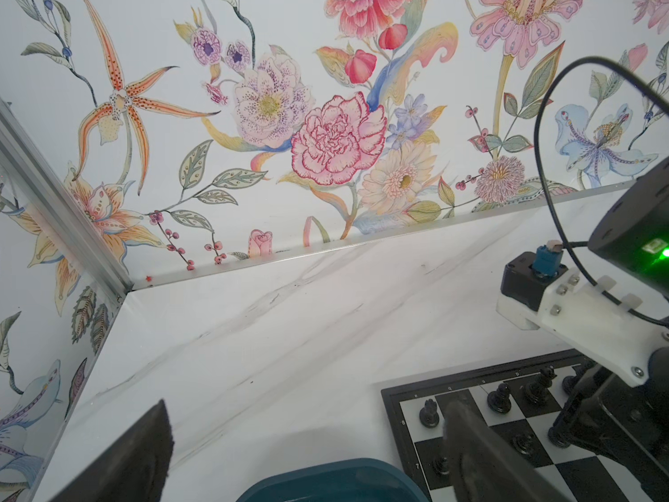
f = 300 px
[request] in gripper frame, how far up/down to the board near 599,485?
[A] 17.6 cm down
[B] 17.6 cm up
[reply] [A]
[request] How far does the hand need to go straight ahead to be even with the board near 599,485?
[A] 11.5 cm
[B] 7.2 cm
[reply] [B]
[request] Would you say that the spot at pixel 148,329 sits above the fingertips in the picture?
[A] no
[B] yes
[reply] [B]
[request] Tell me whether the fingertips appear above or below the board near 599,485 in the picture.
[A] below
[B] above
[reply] [B]
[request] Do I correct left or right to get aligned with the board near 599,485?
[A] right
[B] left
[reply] [A]
